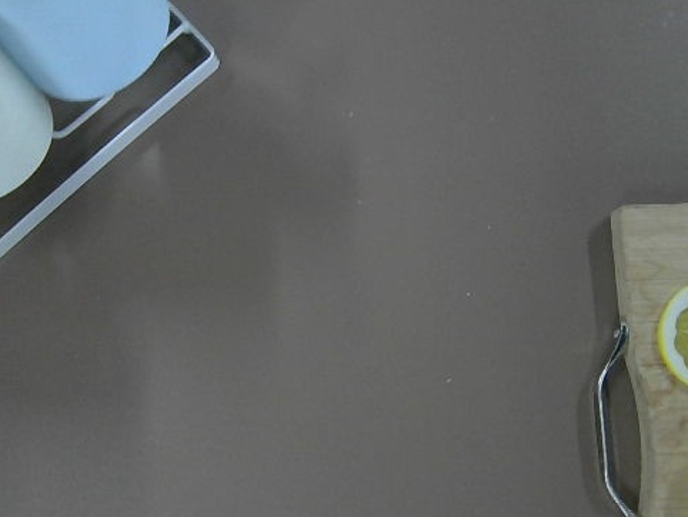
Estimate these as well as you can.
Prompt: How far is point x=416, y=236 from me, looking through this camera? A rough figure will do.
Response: 14 inches

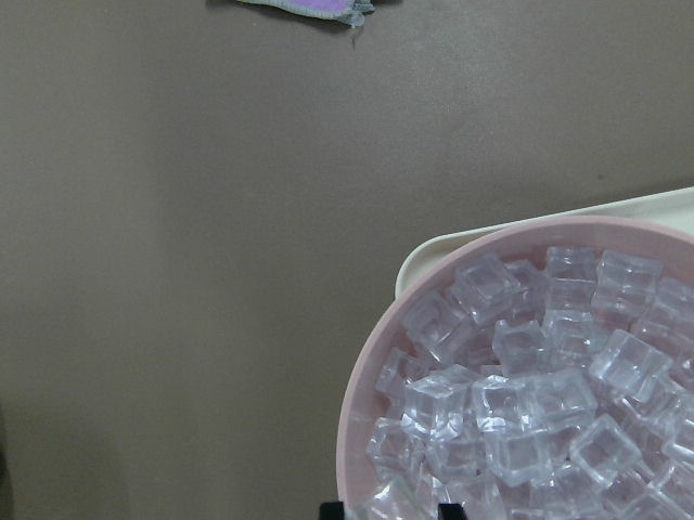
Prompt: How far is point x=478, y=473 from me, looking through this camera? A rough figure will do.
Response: 9 inches

